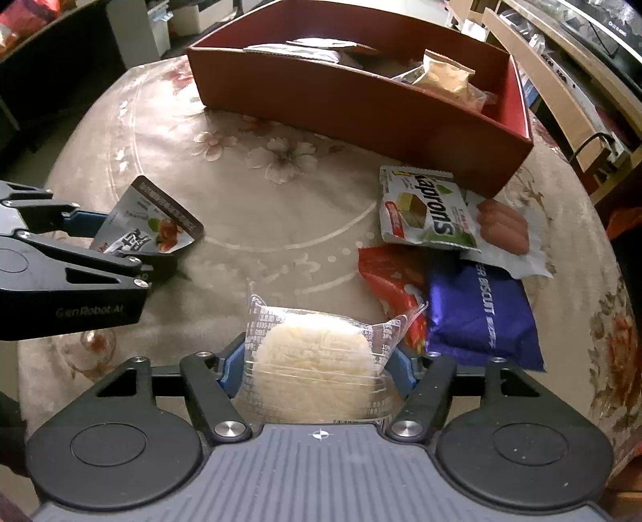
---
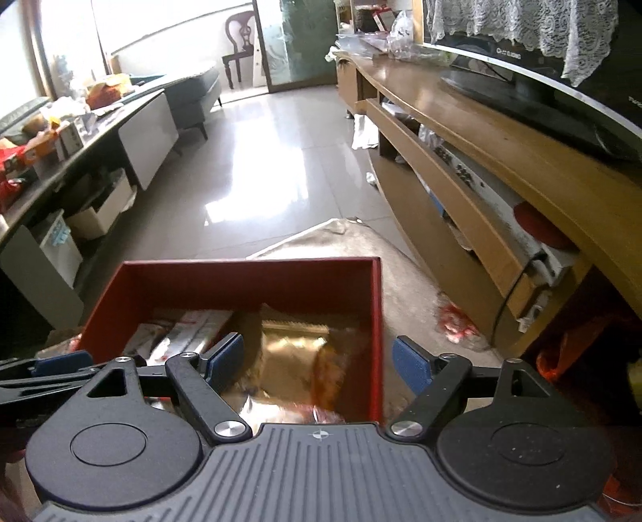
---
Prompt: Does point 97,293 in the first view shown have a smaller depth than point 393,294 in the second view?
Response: yes

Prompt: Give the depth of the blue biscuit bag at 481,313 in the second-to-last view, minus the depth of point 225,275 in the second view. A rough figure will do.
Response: -13cm

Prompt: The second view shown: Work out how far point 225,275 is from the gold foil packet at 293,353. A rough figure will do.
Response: ~11cm

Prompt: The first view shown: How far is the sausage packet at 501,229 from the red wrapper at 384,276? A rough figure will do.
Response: ~9cm

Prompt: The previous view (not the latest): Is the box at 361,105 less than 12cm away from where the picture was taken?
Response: no

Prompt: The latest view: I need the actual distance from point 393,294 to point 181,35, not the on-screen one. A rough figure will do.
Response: ~378cm

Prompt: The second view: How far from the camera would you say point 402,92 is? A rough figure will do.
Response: ~48cm

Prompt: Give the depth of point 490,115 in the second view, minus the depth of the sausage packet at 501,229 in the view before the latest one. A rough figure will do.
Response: 21cm

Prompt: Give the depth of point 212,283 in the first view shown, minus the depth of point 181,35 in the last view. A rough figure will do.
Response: -216cm

